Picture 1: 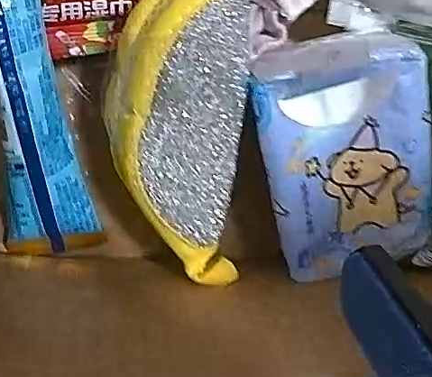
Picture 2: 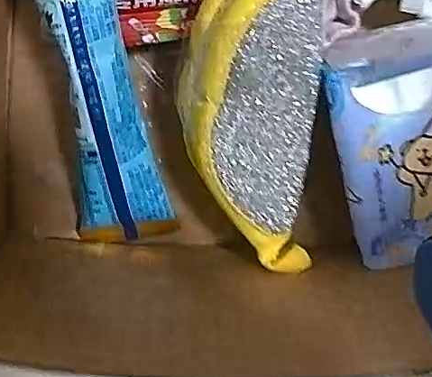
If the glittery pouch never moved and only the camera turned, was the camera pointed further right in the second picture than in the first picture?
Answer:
No
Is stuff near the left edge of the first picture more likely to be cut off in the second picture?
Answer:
No
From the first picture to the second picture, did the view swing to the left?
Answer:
Yes
